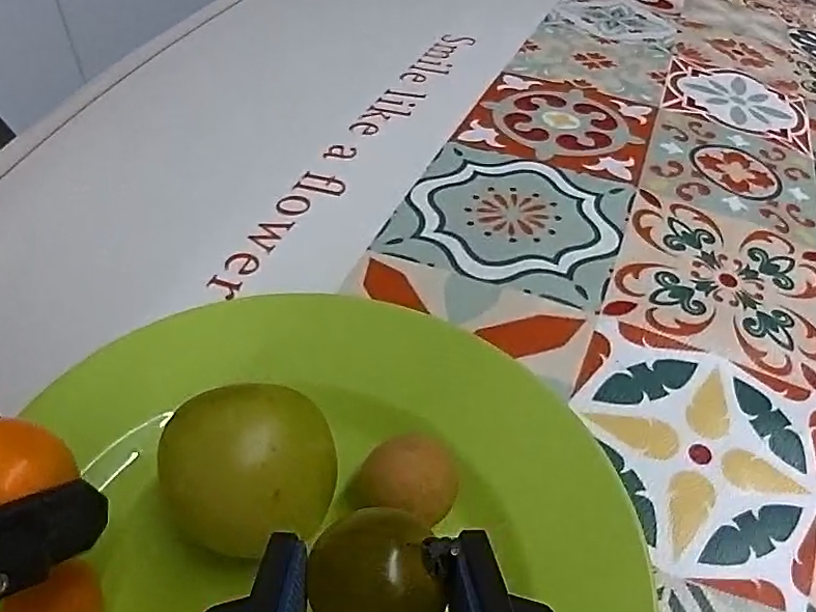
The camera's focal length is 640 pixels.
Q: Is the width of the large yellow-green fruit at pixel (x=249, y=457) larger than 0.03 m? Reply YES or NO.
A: YES
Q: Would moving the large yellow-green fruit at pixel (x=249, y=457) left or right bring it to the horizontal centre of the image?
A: right
